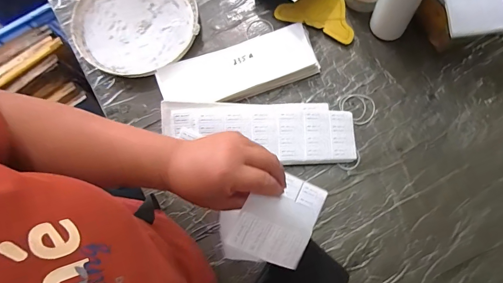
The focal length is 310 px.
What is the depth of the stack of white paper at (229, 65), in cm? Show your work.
Edge pixels: (162, 96), (312, 47)
Physical size ≈ 27.0 cm
Apparent size = √((312 − 162)² + (96 − 47)²) = 158 px
Depth = focal length × physical size ÷ apparent size = 310 × 27.0 ÷ 158 = 53.0 cm
